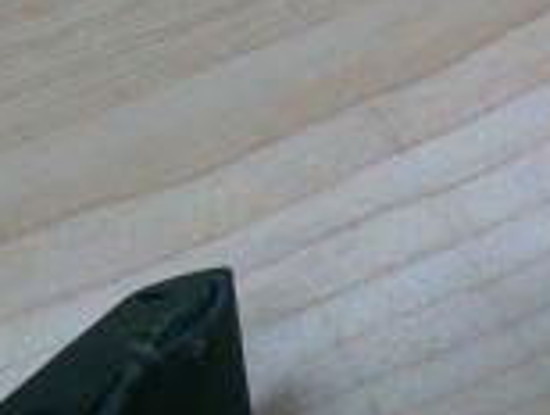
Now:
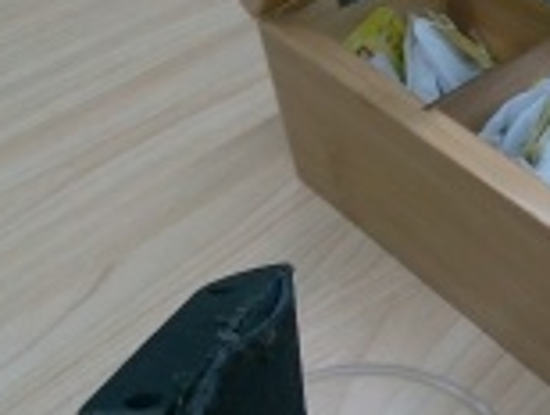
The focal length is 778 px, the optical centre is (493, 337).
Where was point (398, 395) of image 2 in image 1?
out of view
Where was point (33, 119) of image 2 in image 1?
out of view
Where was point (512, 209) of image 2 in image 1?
out of view
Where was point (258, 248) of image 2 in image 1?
out of view
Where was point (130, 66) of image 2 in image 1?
out of view
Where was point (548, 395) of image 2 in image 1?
out of view
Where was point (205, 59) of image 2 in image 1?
out of view
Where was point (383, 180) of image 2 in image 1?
out of view
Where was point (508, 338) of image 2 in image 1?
out of view
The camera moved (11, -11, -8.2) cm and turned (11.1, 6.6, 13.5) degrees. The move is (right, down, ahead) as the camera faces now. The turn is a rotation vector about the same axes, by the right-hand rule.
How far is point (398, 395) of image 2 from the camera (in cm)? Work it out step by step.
Same point in image 1: out of view, so can't triangulate
Depth: about 26.5 cm
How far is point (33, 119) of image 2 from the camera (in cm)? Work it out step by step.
Same point in image 1: out of view, so can't triangulate
Depth: about 35.4 cm
